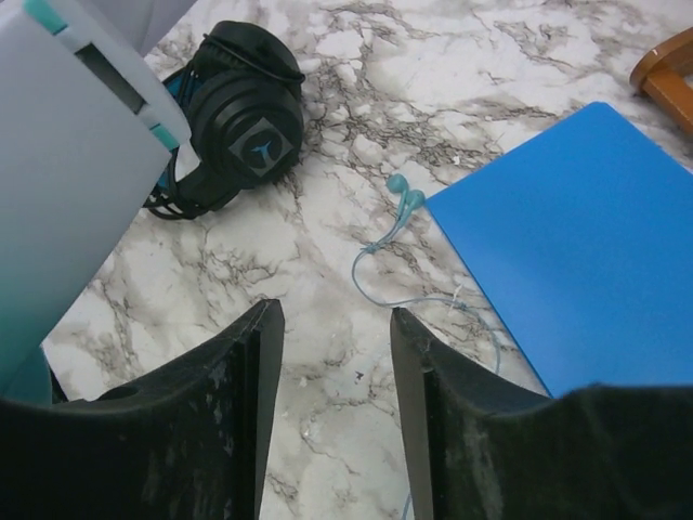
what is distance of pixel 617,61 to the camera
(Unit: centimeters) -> Maybe 34.4 centimetres.
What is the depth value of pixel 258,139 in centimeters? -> The camera is 35.6 centimetres from pixel 258,139.
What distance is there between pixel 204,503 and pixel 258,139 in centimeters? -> Just about 32.0 centimetres.
